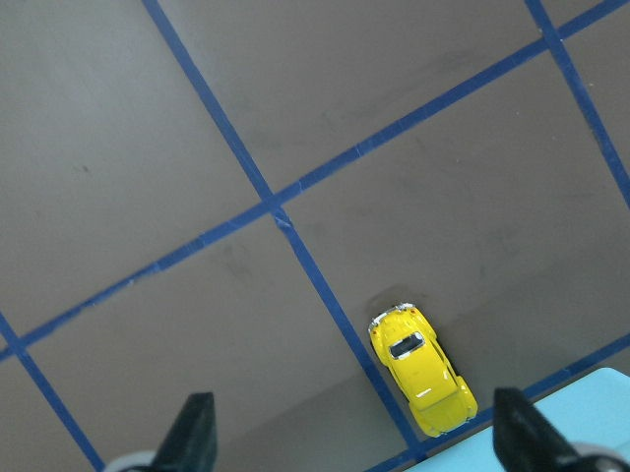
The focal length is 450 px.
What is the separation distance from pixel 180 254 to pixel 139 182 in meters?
0.064

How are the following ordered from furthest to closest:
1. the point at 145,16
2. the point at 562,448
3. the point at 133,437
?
the point at 133,437 > the point at 145,16 > the point at 562,448

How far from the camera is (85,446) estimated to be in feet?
1.260

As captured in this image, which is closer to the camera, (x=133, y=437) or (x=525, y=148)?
(x=525, y=148)

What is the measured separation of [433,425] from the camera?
1.151ft

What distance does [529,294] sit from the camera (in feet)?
1.178

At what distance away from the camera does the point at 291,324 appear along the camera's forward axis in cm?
36.7

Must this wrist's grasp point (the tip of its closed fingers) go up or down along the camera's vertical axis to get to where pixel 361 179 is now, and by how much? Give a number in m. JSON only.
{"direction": "up", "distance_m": 0.101}

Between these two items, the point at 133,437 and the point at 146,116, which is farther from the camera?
the point at 133,437

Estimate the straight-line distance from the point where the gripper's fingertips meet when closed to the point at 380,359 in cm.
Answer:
19.9

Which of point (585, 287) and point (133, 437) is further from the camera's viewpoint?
point (133, 437)

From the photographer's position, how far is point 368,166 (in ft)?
1.141

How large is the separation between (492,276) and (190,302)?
0.241 m

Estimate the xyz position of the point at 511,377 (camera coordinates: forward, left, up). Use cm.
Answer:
(37.0, -15.5, -11.8)

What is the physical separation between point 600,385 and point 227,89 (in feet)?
1.198

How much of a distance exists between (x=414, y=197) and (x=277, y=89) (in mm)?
132

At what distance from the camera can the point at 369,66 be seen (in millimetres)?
338

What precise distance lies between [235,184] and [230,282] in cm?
7.8

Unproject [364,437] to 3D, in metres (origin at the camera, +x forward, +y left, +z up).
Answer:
(0.379, -0.036, -0.171)

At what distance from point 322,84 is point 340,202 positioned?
89mm

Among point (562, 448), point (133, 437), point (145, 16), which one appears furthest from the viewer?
point (133, 437)

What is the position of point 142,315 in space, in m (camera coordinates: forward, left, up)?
(0.368, 0.144, -0.067)

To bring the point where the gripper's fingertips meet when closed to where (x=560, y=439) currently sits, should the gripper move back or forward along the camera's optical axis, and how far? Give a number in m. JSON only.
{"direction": "back", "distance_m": 0.046}

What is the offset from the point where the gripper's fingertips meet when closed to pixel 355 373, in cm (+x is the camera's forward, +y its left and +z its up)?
(21.3, -1.8, -5.5)

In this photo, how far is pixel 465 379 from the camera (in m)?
0.372

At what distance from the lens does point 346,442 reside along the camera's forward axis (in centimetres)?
38.0

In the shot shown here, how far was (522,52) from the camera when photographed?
33.4 centimetres
